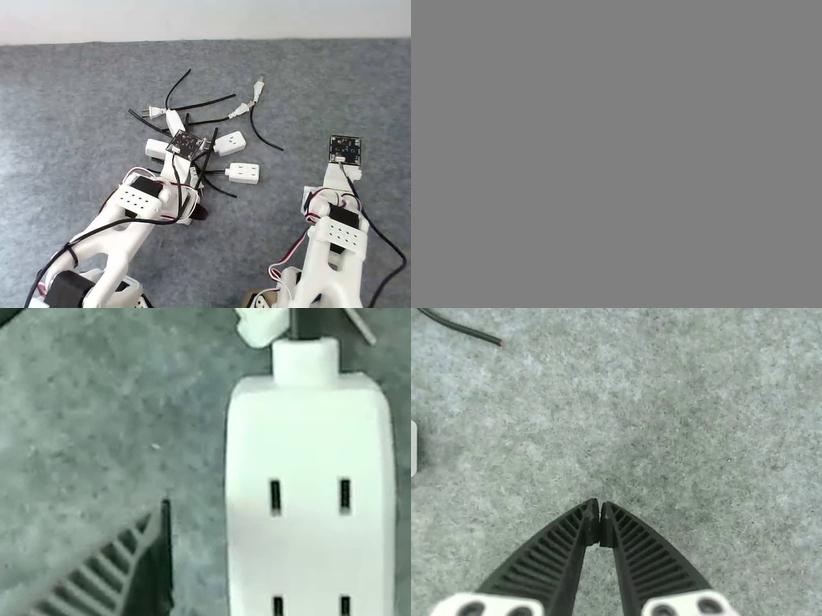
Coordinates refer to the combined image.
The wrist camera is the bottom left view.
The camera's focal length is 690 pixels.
[INFO] the white outlet socket at 309,507 vs the spot at 39,613 farther: The white outlet socket at 309,507.
[INFO] direct distance the white outlet socket at 309,507–the spot at 274,593: 1.7 centimetres.
[INFO] the spot at 274,593 or the spot at 102,581 in front: The spot at 102,581.
